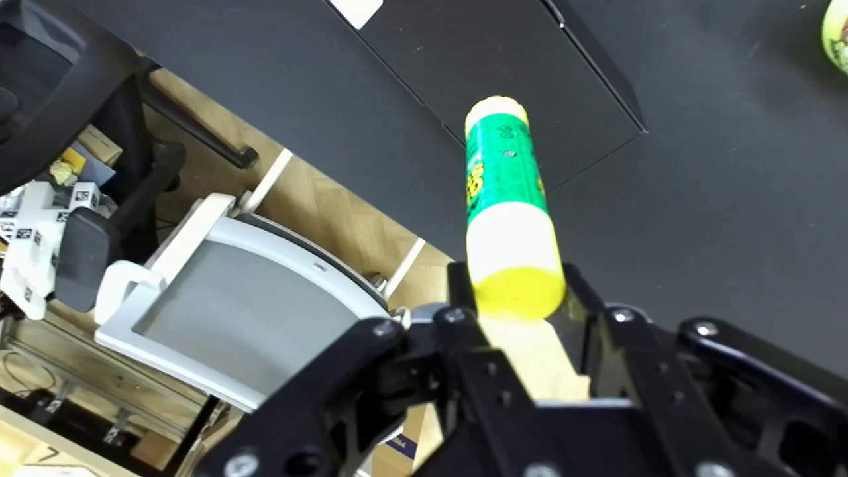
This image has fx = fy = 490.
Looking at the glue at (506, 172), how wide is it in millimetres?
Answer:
The glue at (506, 172): about 29 millimeters.
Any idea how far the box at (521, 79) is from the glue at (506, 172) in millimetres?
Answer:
Around 147 millimeters, point to point.
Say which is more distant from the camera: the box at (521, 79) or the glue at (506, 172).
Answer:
The box is farther.
